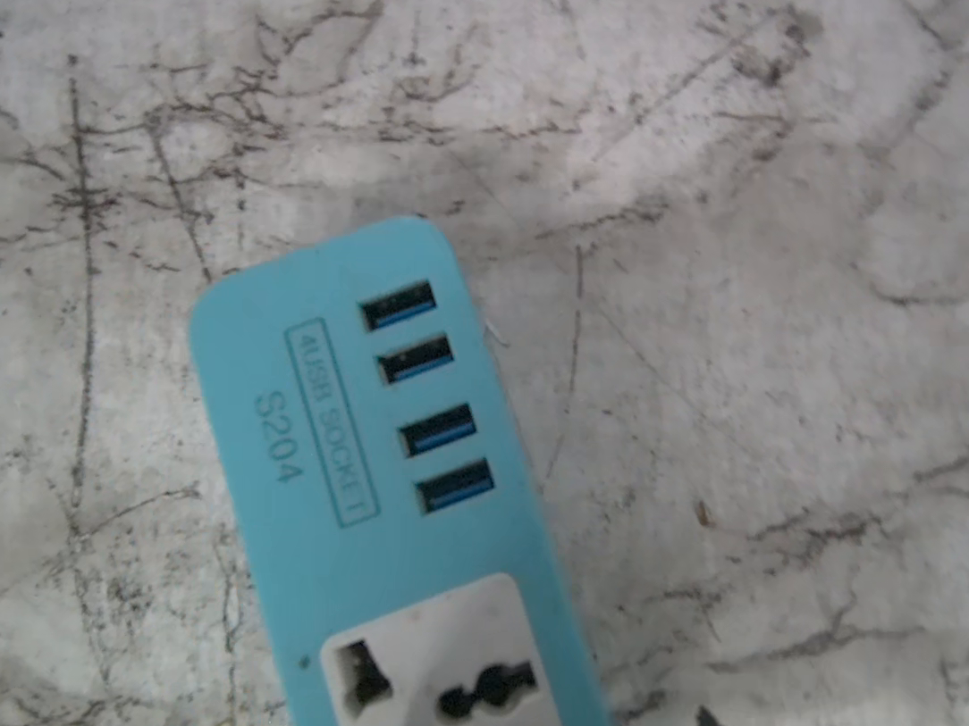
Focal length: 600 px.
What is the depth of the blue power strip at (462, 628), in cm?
9.1
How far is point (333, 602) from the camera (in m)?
0.092
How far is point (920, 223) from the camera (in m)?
0.141
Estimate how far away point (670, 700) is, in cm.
12.6
